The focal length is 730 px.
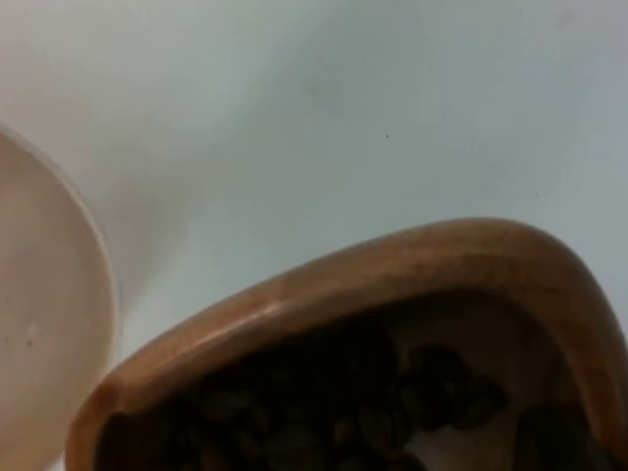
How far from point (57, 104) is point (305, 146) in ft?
0.422

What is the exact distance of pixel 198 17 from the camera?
0.394 meters

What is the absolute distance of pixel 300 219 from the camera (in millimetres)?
389

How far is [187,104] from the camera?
38.9cm

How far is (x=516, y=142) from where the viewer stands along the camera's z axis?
0.406m

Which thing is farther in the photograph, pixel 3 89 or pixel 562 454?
pixel 3 89

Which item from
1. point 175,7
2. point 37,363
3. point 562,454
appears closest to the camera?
point 562,454

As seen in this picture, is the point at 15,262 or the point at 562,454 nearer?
the point at 562,454

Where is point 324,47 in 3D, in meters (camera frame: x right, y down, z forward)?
(0.006, -0.101, 0.400)

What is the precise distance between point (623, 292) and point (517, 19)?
0.530 feet

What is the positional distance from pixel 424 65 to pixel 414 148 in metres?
0.046

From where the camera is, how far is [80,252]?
0.372m

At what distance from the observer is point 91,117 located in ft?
1.257

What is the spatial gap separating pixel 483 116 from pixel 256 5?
0.137 m

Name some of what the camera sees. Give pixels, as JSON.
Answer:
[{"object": "coffee beans", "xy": [310, 431]}]

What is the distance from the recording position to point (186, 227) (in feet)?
1.254

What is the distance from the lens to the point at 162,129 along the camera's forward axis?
0.386 metres

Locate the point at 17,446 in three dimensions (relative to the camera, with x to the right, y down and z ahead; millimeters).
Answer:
(-141, 101, 352)
